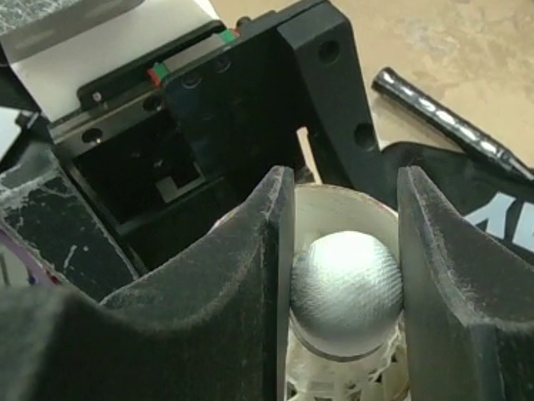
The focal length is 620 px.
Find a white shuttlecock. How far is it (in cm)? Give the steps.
Position in the image: (344, 304)
Edge pixels: (346, 231), (346, 360)
Size in the image = 360 - 231 = 129 px
Real size: about 2.7 cm
Depth = focal length * real size / size in the image = 620 * 2.7 / 129 = 13.0 cm
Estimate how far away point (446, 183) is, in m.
0.59
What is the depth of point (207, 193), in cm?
21.7
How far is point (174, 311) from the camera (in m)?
0.07
